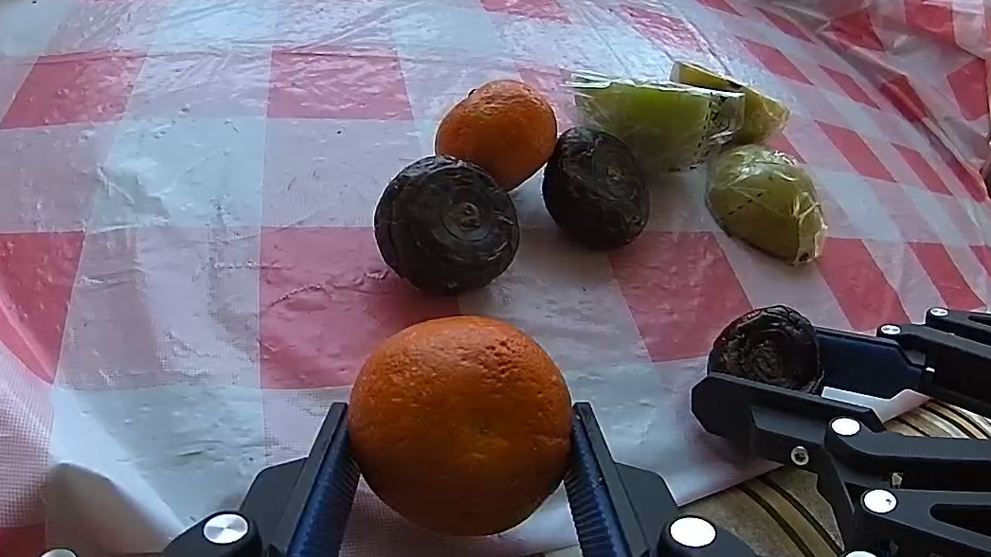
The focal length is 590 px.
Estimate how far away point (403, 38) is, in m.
0.26
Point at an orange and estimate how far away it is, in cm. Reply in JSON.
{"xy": [457, 406], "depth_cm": 9.9}
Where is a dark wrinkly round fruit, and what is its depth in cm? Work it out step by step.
Location: (446, 226)
Edge pixels: (395, 176), (495, 277)
Size in pixels = √((495 − 395)² + (277 − 176)²) = 142 px
True size ≈ 3.9 cm
Depth = focal length × true size ÷ size in pixels = 590 × 3.9 ÷ 142 = 16.2 cm
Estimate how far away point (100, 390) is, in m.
0.12
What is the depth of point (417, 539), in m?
0.12
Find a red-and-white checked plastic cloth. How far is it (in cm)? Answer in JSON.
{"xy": [130, 12], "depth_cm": 23.5}
